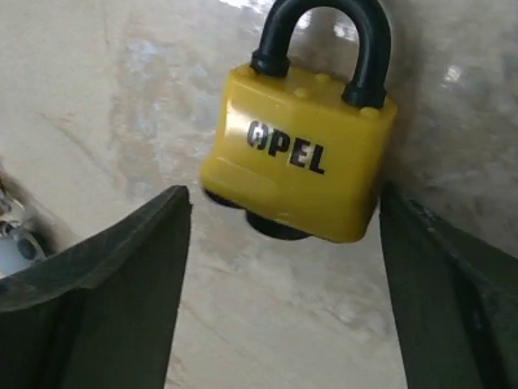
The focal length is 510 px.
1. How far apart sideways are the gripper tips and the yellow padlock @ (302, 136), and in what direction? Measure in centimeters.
right: 0.5 cm
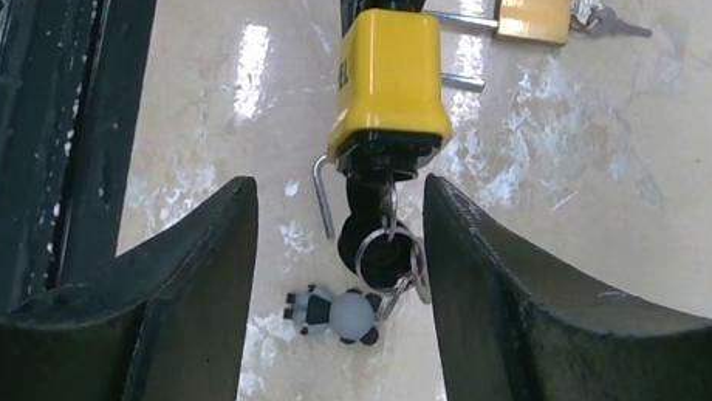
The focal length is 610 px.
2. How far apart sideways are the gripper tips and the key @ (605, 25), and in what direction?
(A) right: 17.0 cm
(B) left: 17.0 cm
(A)
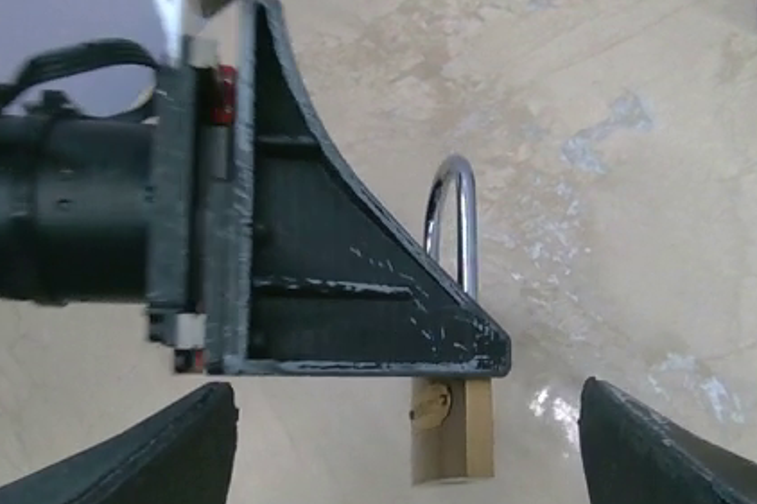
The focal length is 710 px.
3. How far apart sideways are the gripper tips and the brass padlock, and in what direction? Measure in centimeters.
right: 1.3 cm
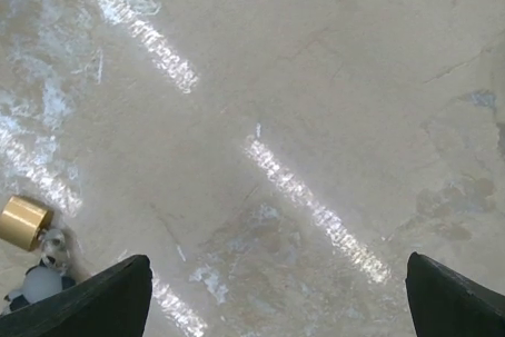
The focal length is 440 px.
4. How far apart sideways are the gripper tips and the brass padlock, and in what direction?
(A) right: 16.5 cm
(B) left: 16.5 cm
(B)
